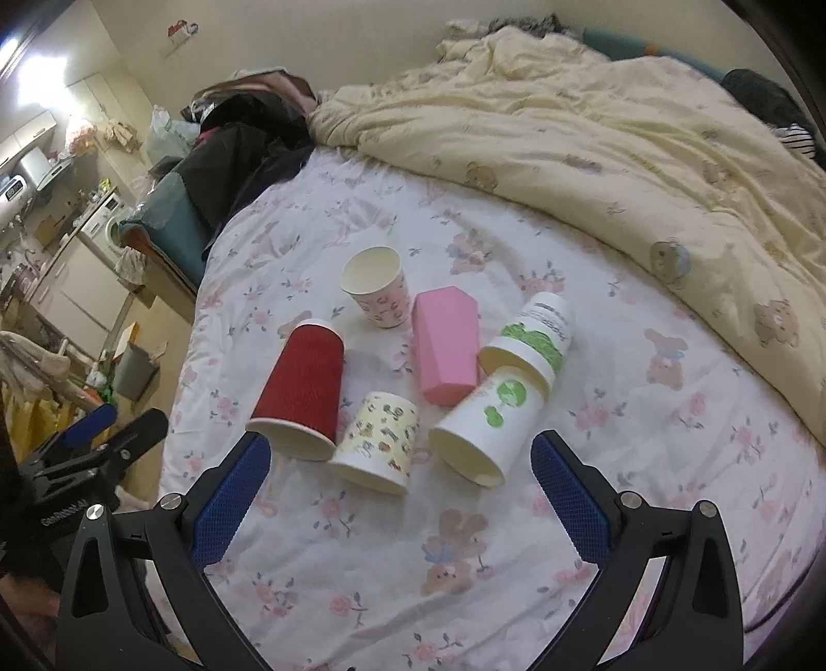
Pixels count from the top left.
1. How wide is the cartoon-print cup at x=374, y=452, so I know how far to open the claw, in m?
0.05 m.
